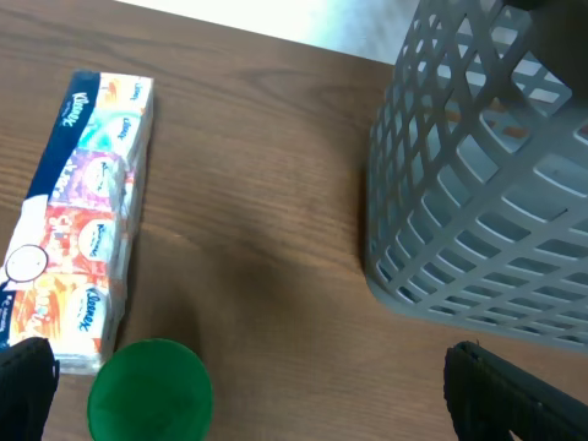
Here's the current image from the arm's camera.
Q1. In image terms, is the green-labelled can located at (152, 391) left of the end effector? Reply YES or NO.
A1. YES.

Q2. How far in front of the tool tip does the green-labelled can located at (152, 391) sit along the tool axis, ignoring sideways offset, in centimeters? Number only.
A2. 7.9

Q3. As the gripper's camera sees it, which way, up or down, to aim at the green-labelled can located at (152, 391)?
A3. down

